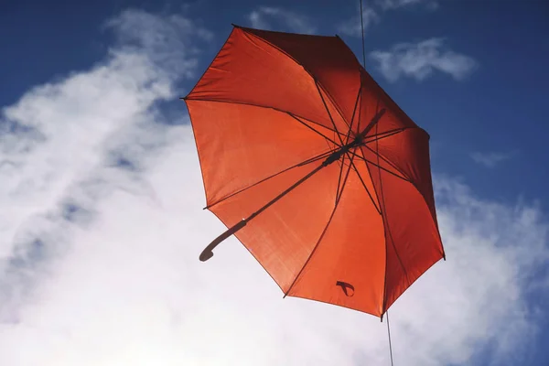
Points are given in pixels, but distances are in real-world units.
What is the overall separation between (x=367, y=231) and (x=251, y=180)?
5.72 ft

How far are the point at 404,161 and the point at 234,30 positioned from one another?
9.24ft

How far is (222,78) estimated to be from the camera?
5.49 meters

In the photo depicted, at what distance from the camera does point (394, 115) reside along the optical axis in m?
5.33

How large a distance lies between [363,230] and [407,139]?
1.35 m

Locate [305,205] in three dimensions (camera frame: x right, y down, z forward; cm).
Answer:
(43, 32, 572)

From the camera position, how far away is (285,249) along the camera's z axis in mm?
5594

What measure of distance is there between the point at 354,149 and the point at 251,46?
1.94m

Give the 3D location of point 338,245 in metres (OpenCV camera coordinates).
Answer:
(0.87, 0.86, 5.59)

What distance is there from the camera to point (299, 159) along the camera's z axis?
5.82 metres

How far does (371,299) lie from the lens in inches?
216

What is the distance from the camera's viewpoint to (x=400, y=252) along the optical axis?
550 centimetres

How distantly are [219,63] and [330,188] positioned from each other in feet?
7.51

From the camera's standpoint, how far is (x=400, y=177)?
5387 millimetres

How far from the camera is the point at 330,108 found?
211 inches

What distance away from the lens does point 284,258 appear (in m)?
5.59

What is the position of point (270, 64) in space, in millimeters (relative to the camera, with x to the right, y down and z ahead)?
(-53, -1539, 5281)

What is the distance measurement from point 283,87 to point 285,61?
403mm
